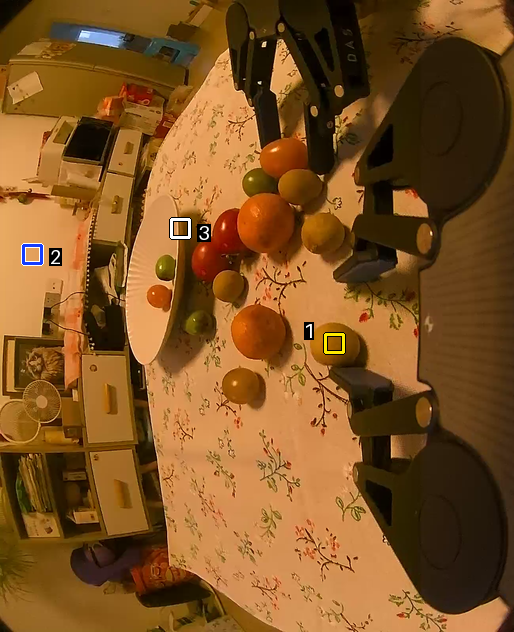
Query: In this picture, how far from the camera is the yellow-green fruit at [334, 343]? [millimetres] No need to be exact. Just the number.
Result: 149
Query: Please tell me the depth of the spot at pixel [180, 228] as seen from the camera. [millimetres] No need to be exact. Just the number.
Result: 266
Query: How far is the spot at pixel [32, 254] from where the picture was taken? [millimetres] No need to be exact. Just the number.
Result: 1160
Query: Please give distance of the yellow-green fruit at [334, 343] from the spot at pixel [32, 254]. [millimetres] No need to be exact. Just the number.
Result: 1703
